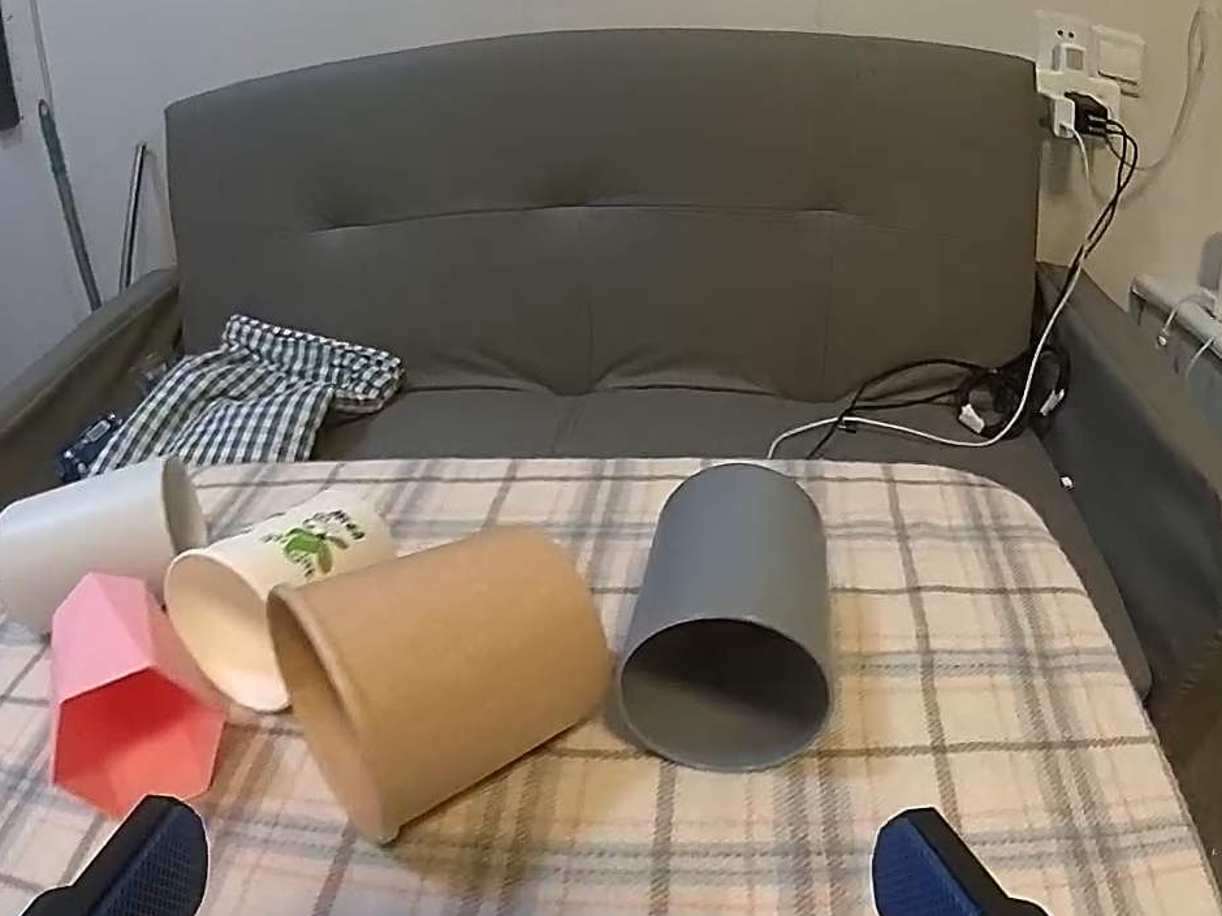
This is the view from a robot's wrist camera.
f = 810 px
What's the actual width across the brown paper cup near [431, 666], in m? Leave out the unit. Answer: 0.072
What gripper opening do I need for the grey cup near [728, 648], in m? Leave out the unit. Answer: 0.065
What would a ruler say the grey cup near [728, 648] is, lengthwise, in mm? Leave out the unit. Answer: 114
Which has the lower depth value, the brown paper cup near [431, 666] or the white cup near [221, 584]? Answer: brown paper cup
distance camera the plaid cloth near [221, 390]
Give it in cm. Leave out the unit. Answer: 91.6
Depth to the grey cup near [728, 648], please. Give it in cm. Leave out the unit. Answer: 30.9
